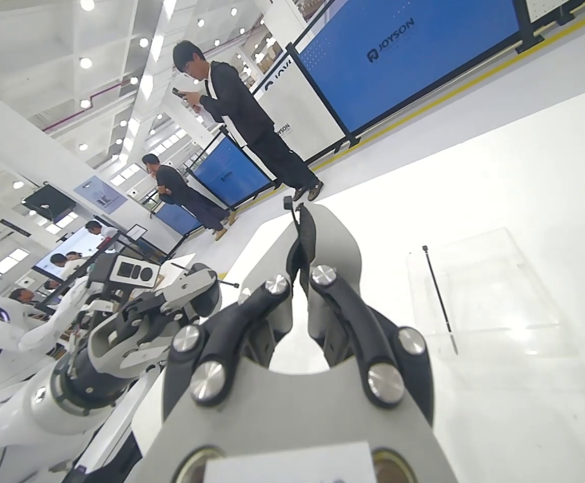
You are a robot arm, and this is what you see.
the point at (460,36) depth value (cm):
150.5
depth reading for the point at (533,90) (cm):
115.3
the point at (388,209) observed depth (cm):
39.0
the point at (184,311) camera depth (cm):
25.0
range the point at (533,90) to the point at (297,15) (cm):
390.4
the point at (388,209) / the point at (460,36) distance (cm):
211.1
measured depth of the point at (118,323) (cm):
22.3
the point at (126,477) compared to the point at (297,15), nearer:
point at (126,477)
